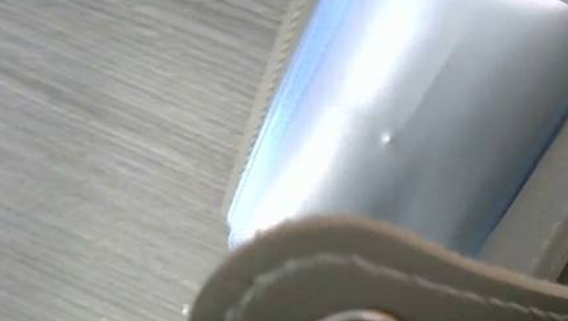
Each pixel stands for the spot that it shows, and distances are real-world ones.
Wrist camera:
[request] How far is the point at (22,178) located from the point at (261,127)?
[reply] 4 inches
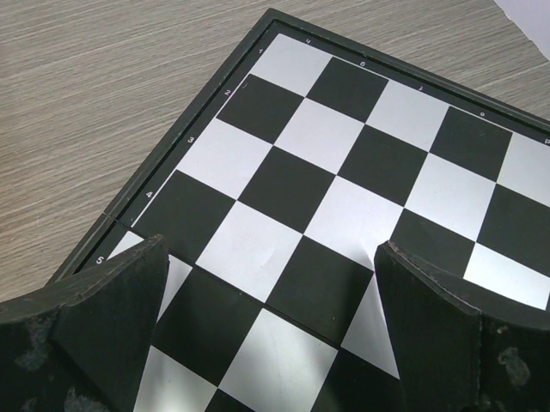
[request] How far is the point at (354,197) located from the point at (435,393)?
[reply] 4 inches
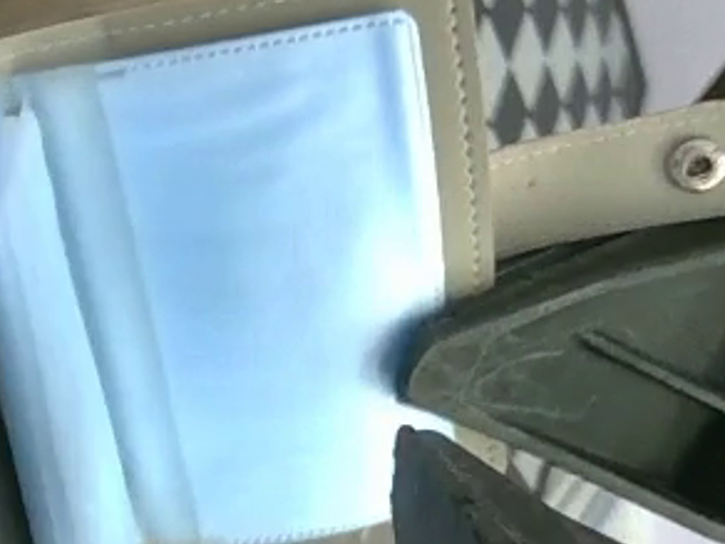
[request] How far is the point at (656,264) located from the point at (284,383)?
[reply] 3 inches
